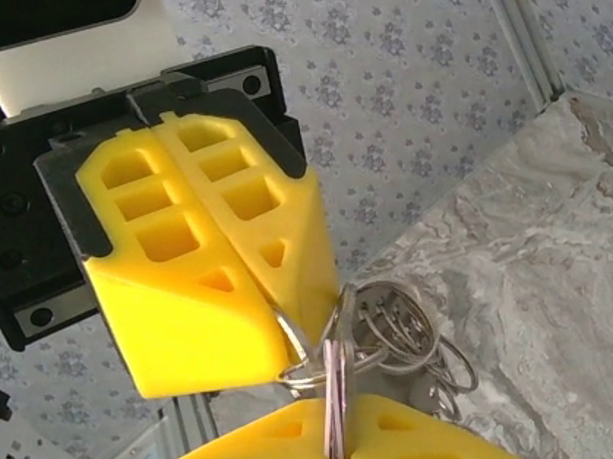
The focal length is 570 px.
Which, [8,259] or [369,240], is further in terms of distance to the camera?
[369,240]

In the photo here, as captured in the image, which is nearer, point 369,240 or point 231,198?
point 231,198

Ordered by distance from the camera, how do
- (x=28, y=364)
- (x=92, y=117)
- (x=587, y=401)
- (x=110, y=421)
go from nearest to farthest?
(x=92, y=117) → (x=587, y=401) → (x=28, y=364) → (x=110, y=421)

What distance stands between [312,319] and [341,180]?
75.1 cm

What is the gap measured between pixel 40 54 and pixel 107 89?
18mm

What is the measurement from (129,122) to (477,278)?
2.077ft

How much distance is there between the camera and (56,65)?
0.480ft

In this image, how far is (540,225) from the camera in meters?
0.71

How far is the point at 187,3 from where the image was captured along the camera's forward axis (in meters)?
0.68

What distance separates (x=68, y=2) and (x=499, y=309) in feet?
2.03

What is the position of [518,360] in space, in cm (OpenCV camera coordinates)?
(22.9, 14.1, 60.8)

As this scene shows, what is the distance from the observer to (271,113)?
0.18 meters

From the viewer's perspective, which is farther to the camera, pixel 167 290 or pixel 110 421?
pixel 110 421

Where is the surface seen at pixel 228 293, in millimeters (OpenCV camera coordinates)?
(-13, 11, 101)

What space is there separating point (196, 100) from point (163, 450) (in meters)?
0.80

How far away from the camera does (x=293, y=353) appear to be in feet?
0.34

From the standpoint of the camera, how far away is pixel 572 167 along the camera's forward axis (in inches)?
29.24

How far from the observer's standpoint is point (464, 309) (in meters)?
0.70

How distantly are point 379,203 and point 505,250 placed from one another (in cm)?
23.4

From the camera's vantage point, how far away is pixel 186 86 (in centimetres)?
14.7

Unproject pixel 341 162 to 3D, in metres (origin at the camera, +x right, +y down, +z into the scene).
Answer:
(0.052, -0.098, 0.840)

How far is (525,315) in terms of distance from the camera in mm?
639

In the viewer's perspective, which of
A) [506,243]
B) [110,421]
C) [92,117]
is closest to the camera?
[92,117]
